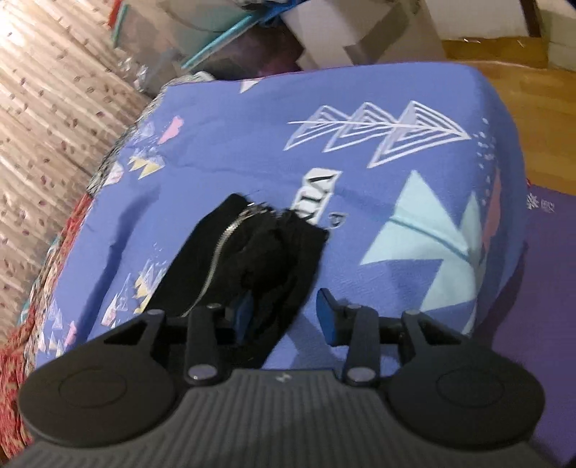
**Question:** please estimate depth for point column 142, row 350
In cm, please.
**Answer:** 6.1 cm.

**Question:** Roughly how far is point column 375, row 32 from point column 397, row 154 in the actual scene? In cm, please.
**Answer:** 32.1 cm.

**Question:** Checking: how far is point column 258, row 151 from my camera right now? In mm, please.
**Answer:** 297 mm.

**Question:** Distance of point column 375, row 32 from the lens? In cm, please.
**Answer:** 33.4 cm.

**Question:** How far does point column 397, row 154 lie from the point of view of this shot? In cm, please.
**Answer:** 18.1 cm.

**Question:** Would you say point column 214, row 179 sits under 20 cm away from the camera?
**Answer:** No.

